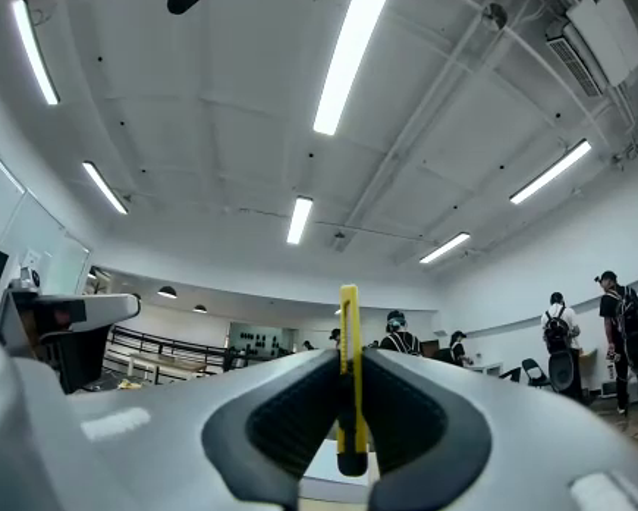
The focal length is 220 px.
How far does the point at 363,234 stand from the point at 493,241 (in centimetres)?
268.2

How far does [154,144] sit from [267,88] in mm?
2096

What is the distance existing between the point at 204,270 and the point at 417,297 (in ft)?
15.38

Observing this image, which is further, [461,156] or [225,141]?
[225,141]

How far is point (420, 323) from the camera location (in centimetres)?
516.5

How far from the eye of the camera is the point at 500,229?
3.34 m

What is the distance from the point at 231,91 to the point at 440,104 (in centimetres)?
237.7

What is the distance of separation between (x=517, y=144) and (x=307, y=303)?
4.38 meters

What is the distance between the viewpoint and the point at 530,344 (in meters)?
2.75

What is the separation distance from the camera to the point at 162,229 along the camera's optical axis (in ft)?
13.80

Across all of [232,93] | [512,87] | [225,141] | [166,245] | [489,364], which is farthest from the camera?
[166,245]

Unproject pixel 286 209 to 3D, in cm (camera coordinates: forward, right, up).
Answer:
(400.3, -60.0, 83.8)

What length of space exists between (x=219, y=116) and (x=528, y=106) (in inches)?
147.33

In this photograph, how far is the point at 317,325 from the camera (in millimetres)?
7555

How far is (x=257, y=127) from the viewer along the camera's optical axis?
2.54 m

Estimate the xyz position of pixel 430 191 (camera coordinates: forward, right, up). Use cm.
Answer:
(304.7, 171.1, 98.3)

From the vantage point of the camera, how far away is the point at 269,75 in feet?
6.33

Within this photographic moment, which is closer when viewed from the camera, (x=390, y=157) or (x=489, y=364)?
(x=390, y=157)

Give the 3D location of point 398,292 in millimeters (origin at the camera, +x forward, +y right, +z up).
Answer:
(4905, 1822, -895)

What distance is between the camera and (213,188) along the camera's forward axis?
3.56 metres

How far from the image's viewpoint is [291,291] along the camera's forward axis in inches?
172.74

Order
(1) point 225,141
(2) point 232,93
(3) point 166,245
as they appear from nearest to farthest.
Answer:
1. (2) point 232,93
2. (1) point 225,141
3. (3) point 166,245

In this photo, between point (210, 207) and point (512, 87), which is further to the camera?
point (210, 207)
